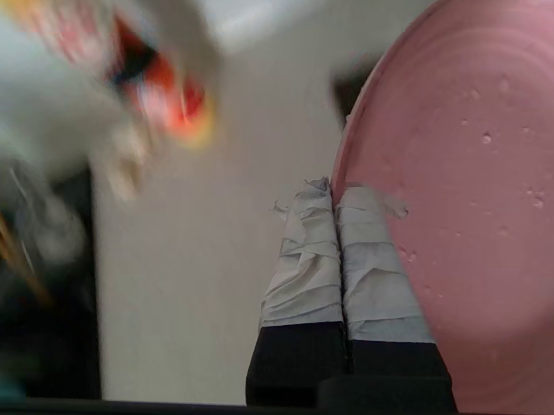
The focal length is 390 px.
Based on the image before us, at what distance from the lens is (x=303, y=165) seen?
1.106 ft

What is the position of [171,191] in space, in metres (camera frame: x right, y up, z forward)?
(-0.101, 0.016, 0.380)

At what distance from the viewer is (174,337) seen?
32.8 cm

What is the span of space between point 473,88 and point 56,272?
15.83 inches

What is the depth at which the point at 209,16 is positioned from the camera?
15.65 inches

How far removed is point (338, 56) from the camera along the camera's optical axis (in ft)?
1.173

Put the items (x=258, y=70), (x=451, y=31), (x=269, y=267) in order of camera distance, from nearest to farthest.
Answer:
(x=451, y=31) < (x=269, y=267) < (x=258, y=70)

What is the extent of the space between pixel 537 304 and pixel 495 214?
2.06 inches

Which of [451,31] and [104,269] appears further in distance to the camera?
[104,269]

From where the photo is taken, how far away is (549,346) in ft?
0.594

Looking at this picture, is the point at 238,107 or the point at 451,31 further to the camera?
the point at 238,107

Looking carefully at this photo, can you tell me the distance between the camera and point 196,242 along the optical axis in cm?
35.1

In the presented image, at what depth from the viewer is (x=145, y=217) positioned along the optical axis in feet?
1.247

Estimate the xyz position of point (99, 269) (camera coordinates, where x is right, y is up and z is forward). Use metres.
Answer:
(-0.172, -0.060, 0.380)

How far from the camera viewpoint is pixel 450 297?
17.7 cm

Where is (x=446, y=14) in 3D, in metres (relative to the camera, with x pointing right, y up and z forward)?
(0.068, 0.077, 0.150)

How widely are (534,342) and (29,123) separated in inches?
20.42

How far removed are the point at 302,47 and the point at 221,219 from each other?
0.607 ft

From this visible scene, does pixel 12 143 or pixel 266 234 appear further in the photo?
pixel 12 143

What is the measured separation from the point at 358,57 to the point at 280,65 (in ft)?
0.255

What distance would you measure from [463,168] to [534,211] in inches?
1.87

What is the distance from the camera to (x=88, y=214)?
408mm

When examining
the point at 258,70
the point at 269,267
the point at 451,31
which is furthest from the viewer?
the point at 258,70
